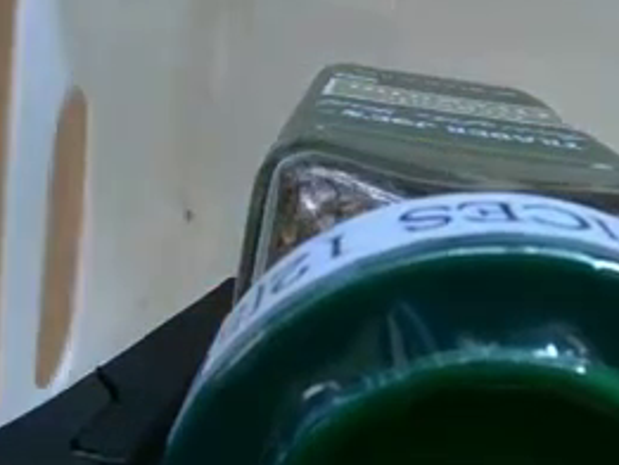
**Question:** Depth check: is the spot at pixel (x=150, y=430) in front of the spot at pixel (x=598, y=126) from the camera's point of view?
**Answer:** yes

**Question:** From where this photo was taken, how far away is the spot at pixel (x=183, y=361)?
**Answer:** The camera is 7.9 cm from the spot at pixel (x=183, y=361).

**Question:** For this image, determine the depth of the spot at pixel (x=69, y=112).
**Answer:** 18.7 cm.

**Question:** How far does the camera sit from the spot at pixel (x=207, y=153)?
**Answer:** The spot at pixel (x=207, y=153) sits about 19.3 cm away.

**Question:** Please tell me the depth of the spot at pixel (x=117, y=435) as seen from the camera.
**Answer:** Looks like 6.5 cm.

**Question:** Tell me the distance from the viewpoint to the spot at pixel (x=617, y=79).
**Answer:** Depth: 18.6 cm.

